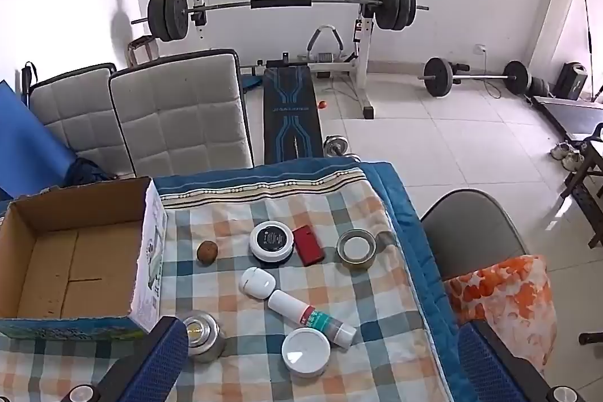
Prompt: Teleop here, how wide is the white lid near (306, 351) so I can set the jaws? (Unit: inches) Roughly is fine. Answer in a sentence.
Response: The real-world width of the white lid near (306, 351) is close to 3 in.

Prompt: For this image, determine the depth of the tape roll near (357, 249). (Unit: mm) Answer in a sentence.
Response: The camera sees the tape roll near (357, 249) at a depth of 635 mm.

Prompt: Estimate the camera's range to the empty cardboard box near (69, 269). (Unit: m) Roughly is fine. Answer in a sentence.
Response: The z-distance from the camera to the empty cardboard box near (69, 269) is 0.55 m.

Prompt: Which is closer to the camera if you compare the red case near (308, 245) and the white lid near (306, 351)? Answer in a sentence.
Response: In the comparison between the red case near (308, 245) and the white lid near (306, 351), the closer to the camera is the white lid.

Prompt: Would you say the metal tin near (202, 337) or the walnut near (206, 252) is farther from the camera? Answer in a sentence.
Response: Measured from the camera, the farther of the metal tin near (202, 337) and the walnut near (206, 252) is the walnut.

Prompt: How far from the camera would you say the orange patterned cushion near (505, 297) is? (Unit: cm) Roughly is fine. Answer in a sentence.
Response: The orange patterned cushion near (505, 297) has a depth from the camera of 52 cm.

